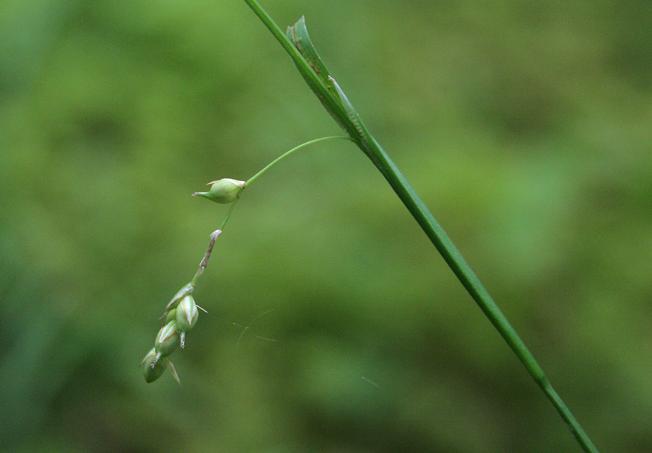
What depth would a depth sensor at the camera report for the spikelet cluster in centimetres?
Roughly 5.8 cm.

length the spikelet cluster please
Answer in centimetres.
Roughly 1.1 cm.

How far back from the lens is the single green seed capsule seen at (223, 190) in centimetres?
Roughly 5.3 cm.

